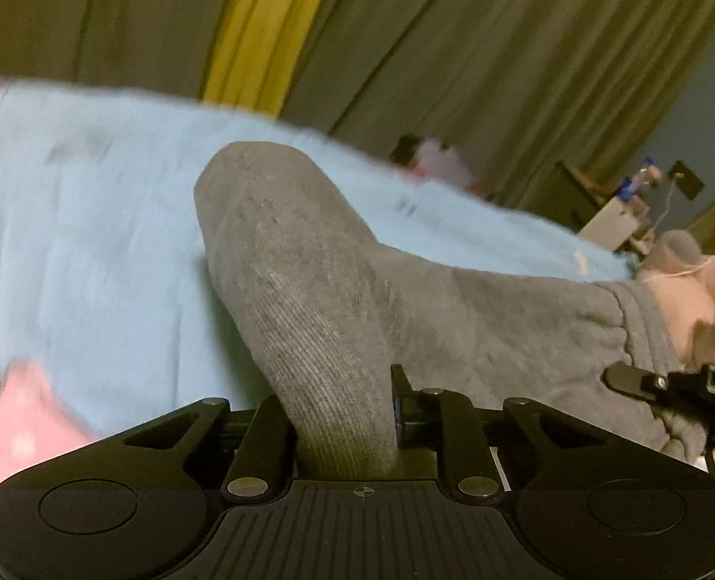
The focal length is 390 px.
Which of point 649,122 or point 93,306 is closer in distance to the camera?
point 93,306

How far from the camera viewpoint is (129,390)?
0.192 meters

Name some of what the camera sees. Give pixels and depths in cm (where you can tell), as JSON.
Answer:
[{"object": "grey pants", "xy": [361, 290]}, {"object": "blue mushroom-print bedsheet", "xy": [73, 247], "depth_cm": 22.2}]

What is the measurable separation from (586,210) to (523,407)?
1363 millimetres

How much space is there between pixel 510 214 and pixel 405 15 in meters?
0.718

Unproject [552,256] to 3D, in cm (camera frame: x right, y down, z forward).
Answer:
(32.0, -5.4, 58.4)

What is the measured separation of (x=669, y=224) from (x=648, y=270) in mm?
840

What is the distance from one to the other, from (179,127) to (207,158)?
0.220 ft

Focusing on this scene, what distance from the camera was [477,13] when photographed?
0.906 metres

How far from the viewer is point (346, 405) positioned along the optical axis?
0.089 meters

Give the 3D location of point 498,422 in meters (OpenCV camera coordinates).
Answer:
(0.035, 0.033, 0.089)

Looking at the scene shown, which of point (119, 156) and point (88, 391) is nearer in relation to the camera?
point (88, 391)

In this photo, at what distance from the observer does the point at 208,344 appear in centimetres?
23.3

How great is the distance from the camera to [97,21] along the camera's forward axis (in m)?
0.694

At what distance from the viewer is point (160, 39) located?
31.07 inches

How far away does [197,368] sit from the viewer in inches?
8.63

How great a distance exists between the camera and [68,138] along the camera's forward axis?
27.7cm

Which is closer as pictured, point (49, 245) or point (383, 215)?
point (49, 245)
